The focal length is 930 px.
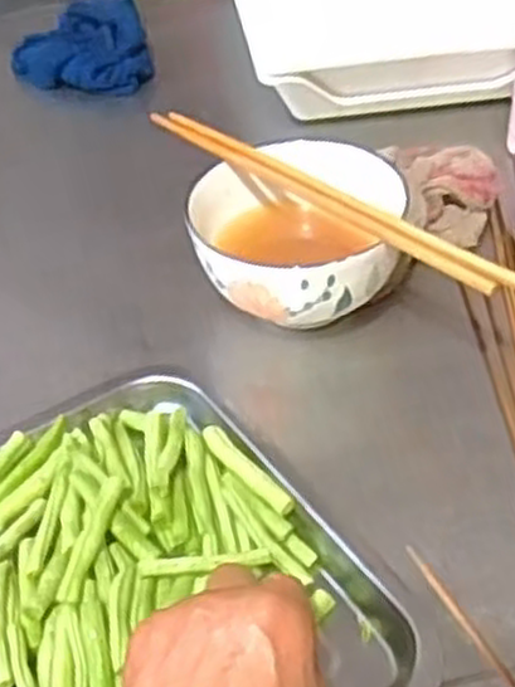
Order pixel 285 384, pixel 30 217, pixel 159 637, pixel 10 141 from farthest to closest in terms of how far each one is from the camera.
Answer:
1. pixel 10 141
2. pixel 30 217
3. pixel 285 384
4. pixel 159 637

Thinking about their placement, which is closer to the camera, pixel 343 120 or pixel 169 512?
pixel 169 512

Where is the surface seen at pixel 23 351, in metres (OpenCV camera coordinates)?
(-0.145, 0.006, 0.586)

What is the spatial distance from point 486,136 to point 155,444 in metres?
0.41

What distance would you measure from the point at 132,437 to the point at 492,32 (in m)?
0.43

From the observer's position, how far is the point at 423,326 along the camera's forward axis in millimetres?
581

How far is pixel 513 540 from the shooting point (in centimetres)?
45.8

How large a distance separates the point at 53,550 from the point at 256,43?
1.472 ft

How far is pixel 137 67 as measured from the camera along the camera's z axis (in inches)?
32.40

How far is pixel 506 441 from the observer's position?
50.5cm

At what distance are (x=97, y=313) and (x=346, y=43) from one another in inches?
11.80

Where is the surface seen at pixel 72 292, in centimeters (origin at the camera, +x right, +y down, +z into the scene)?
(-12.1, -3.3, 62.2)

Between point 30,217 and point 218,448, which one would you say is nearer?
point 218,448

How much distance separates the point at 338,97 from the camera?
0.73 m

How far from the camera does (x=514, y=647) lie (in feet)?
1.35

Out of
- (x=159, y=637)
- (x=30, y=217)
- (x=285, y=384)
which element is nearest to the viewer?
(x=159, y=637)

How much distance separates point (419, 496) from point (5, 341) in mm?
279

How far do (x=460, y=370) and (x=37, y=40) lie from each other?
0.51 meters

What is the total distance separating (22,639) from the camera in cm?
42.0

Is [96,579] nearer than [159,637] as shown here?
No

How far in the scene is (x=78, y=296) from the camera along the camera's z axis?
2.032ft

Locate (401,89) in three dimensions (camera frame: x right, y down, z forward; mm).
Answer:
(112, -197, 729)

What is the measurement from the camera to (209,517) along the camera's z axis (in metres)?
0.47
